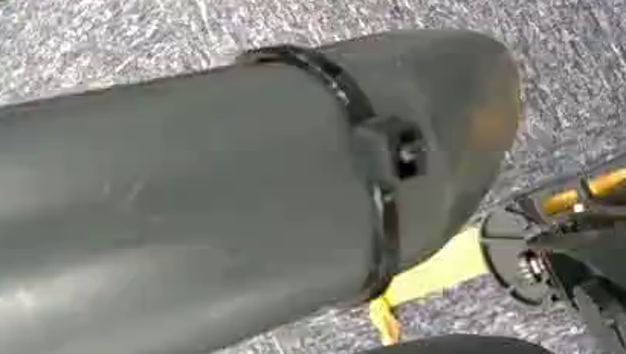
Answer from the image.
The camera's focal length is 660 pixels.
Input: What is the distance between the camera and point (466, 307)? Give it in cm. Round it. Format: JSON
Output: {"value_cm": 64}
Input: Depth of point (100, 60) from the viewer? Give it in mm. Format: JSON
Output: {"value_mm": 796}
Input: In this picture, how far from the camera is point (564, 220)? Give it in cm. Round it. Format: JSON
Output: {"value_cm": 55}
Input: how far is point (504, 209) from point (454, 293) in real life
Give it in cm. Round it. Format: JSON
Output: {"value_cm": 10}
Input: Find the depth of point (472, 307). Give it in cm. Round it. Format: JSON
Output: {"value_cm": 64}
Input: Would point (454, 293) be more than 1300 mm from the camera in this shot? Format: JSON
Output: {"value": false}
